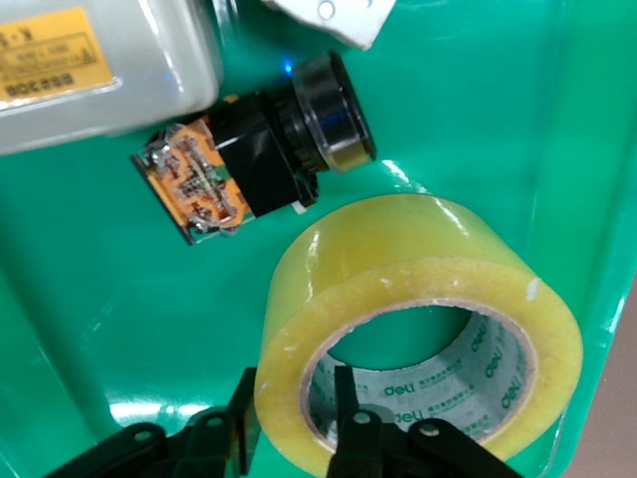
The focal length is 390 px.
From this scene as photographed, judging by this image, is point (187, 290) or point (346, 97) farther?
point (187, 290)

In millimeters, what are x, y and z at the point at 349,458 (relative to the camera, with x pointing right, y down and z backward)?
(7, 51, -91)

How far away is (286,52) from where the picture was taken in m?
0.120

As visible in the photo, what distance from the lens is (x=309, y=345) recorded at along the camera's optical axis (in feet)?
0.363

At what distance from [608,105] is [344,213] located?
0.090m

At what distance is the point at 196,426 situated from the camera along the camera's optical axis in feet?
0.379

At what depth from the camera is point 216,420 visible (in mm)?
117

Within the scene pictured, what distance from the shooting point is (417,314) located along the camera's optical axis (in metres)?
0.173

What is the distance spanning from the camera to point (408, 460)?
0.105m

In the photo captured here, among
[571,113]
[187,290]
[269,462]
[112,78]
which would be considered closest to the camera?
[112,78]

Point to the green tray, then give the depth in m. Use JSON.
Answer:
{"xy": [80, 300], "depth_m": 0.160}

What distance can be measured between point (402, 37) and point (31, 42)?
0.098 meters

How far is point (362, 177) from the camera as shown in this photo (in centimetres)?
14.3

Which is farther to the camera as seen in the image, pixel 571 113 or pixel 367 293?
pixel 571 113

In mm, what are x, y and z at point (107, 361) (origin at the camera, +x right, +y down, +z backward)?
(-99, 55, -177)

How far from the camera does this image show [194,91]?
8.7 cm

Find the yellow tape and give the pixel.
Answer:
[418, 310]

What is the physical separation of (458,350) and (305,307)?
100 millimetres

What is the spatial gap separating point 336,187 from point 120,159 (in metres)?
0.077
